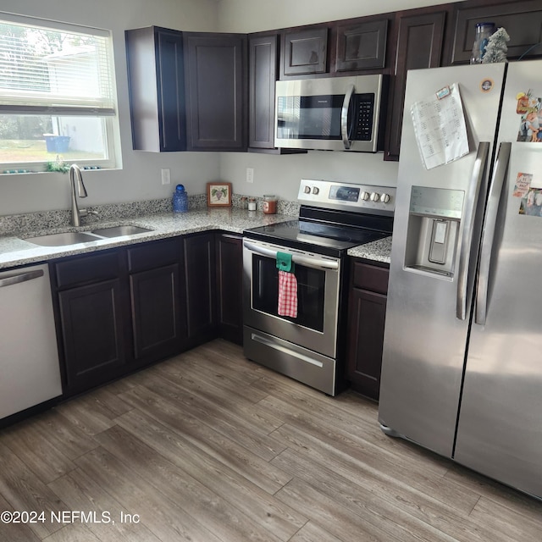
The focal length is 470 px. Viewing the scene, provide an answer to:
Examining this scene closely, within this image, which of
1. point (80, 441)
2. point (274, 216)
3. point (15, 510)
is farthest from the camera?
point (274, 216)

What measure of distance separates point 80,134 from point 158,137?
0.53 m

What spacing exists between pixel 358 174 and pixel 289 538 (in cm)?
224

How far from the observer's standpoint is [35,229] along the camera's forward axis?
9.95ft

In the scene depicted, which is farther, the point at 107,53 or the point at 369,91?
the point at 107,53

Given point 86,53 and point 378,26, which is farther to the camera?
point 86,53

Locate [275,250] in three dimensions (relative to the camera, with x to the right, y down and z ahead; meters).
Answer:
(0.03, -0.13, 2.91)

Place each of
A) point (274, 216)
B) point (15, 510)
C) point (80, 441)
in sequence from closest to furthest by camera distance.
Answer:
point (15, 510) → point (80, 441) → point (274, 216)

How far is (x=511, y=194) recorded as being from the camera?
1.85 metres

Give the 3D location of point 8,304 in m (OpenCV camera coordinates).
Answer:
(-1.32, 0.17, 2.39)

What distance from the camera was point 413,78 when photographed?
6.77ft

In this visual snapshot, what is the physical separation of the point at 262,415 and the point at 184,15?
9.82ft

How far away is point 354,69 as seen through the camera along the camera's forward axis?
2.78 meters

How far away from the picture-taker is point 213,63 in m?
3.34

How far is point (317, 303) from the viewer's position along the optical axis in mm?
2807

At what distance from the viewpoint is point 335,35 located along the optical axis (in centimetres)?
282

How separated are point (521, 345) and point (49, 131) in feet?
9.80

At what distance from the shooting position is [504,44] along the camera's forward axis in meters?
1.94

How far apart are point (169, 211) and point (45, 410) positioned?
1.76 meters

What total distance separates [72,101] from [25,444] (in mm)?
2128

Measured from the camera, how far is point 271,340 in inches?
123

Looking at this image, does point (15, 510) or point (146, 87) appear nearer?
point (15, 510)

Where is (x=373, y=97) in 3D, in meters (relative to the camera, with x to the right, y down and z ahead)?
(0.58, -0.97, 2.66)
